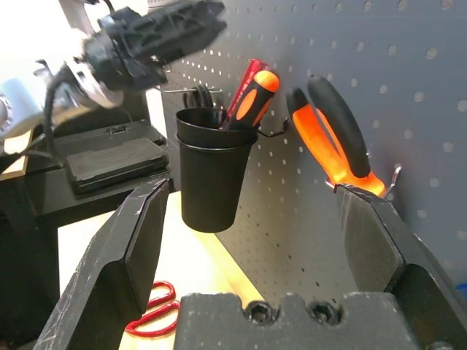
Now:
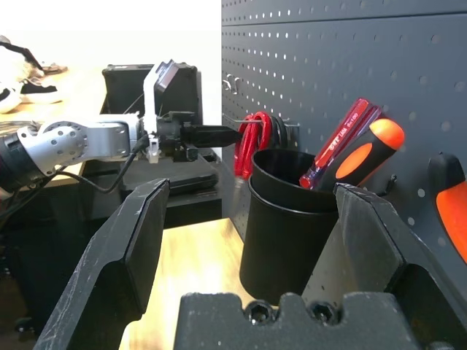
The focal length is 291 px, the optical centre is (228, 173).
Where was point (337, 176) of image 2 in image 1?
[237, 118]
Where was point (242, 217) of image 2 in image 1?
hidden
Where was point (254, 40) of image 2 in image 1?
hidden
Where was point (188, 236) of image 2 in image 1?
hidden
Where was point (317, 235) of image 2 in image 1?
[232, 167]
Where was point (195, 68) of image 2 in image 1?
hidden
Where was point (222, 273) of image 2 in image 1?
[179, 237]
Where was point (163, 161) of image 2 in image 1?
[112, 149]
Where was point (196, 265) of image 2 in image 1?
hidden
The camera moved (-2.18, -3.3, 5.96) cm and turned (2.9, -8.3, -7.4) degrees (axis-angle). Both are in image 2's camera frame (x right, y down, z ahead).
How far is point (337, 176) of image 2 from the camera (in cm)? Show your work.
Same point in image 1: (237, 118)
Lens distortion: small
Without the rotation = (237, 118) rotated by (-2.9, 8.3, 7.4) degrees = (286, 137)
Disparity in x = 286 - 337 = -51 px
Pixels from centre = 286 - 228 = 58 px
Depth = (focal length * move right - pixels from centre * move ahead) / disparity = (291 * (-2.18) - 58 * 5.96) / (-51) = (-634.38 - 345.68) / (-51) = -980.06 / (-51) = 19.2 cm
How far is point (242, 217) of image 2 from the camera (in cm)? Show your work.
Same point in image 1: hidden, so can't triangulate
Depth: about 58.9 cm
